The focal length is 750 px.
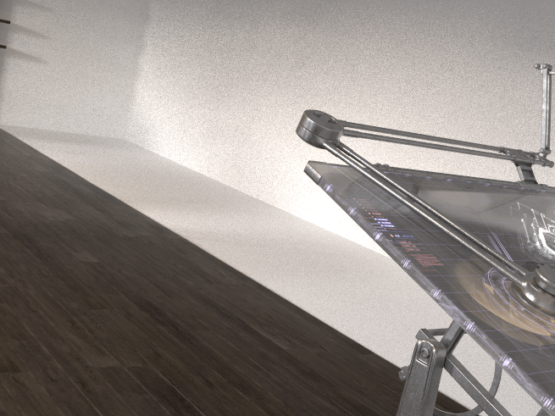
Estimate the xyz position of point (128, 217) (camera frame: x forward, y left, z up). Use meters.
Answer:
(4.84, 0.97, -0.06)

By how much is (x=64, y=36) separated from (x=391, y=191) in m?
6.77

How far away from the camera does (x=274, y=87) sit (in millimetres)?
6482

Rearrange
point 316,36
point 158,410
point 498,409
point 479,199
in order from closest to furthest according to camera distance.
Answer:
point 498,409 → point 479,199 → point 158,410 → point 316,36

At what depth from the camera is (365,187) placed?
1.88 metres

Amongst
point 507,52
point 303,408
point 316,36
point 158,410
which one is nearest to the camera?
point 158,410

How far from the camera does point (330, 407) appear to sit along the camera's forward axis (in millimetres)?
2697

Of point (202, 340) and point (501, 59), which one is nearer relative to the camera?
point (202, 340)

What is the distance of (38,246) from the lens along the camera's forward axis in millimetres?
3792

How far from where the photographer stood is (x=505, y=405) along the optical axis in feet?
10.2

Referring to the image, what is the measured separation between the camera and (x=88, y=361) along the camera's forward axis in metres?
2.62

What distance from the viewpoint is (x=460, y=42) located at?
4.98 meters

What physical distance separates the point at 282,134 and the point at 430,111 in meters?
1.57

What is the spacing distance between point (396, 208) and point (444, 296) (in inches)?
14.0

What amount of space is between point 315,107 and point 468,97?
1.49 m

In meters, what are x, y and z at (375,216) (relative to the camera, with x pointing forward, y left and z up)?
(1.74, -0.23, -0.02)

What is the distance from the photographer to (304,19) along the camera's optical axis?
6218 millimetres

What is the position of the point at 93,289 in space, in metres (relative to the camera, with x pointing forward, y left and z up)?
(3.35, 0.82, -0.36)

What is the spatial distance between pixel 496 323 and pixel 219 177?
5.66 meters

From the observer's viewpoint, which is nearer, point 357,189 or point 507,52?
point 357,189

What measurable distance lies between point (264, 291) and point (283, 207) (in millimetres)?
2450

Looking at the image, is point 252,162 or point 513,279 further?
point 252,162

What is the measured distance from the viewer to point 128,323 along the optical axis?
10.0ft
